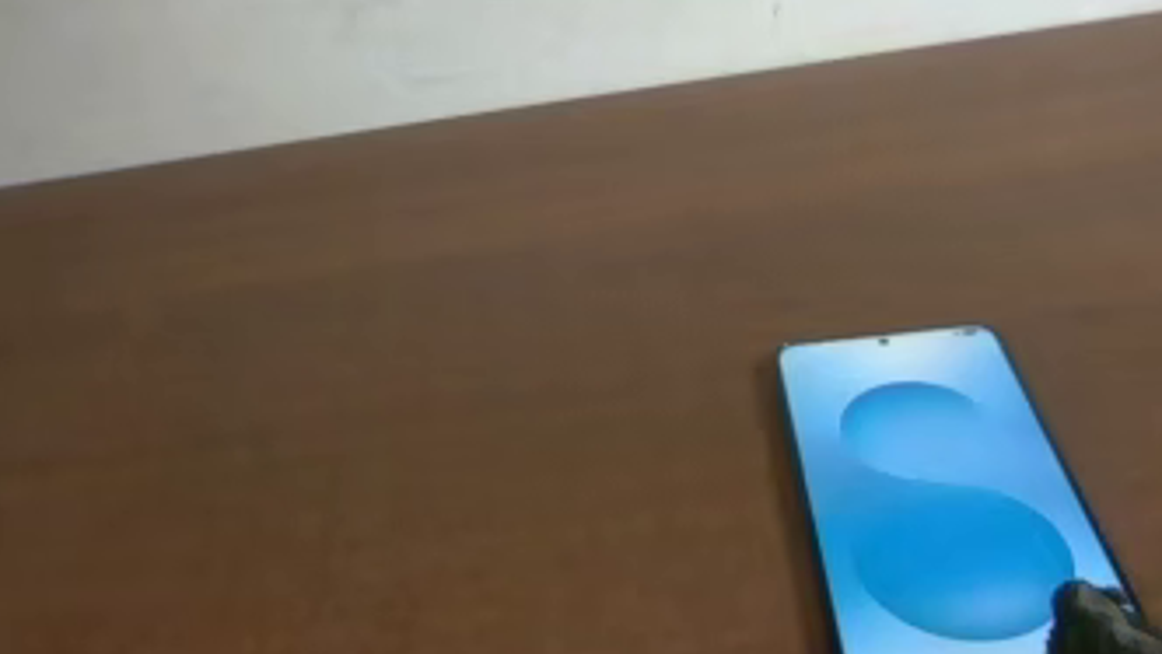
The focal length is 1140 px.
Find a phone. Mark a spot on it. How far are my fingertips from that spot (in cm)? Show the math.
Where the fingertips would meet: at (516, 652), depth ≈ 9.5 cm
Phone: at (957, 529), depth ≈ 31.3 cm
Forward = object depth - fingertip depth = 31.3 - 9.5 = 21.8 cm
Right of the fingertips ≈ 12.0 cm
Down from the fingertips ≈ 4.4 cm
Distance = √(forward² + right² + down²) = √(21.8² + 12.0² + 4.4²) = 25.3 cm
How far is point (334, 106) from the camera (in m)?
0.63
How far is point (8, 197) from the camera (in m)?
0.64
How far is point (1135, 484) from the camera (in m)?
0.33
